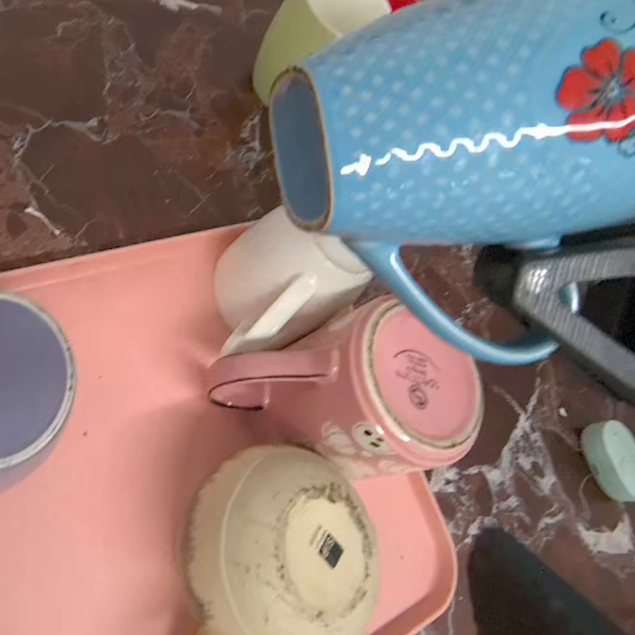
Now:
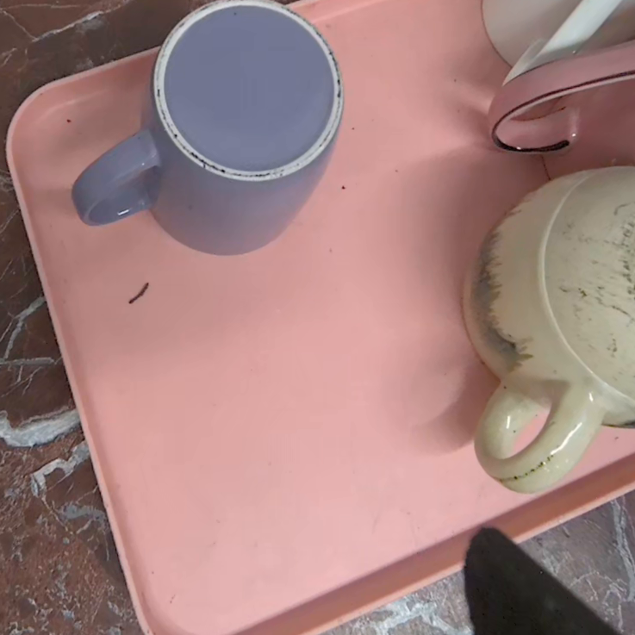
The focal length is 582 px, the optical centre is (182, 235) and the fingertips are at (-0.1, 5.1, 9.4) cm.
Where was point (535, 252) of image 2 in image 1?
[219, 526]
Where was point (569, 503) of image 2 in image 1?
out of view
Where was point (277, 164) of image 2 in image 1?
[6, 454]
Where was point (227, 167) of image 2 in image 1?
out of view
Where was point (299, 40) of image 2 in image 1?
[40, 337]
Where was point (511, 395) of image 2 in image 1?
out of view
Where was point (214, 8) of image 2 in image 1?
out of view
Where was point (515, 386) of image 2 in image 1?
out of view
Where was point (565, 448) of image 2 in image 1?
out of view
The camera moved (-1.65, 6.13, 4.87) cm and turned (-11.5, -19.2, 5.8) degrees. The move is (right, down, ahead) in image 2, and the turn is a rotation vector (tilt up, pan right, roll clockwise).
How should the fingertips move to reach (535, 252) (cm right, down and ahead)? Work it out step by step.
Match in image 1: (219, 526)
Lens distortion: small, but non-square pixels can throw off triangulation
Depth by eye ≈ 23.1 cm
Right of the camera = (x - centre x) * depth / focal length = (535 - 182) * 23.1 / 582 = 14.0 cm
Down from the camera = (y - centre y) * depth / focal length = (252 - 235) * 23.1 / 582 = 0.7 cm
Offset = (right, down, depth) - fingertips = (14.0, 0.7, 23.1) - (-0.1, 5.1, 9.4) = (14.1, -4.4, 13.7) cm
Is that point where the fingertips would close? no
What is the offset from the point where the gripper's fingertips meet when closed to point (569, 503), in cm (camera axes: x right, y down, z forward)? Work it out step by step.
Match in image 1: out of view, so can't triangulate
Depth by eye ≈ 26.6 cm
Right of the camera ≈ 17.8 cm
Down from the camera ≈ 11.5 cm
Offset = (right, down, depth) - fingertips = (17.8, 11.5, 26.6) - (-0.1, 5.1, 9.4) = (17.9, 6.4, 17.2) cm
Is that point where the fingertips would close? no
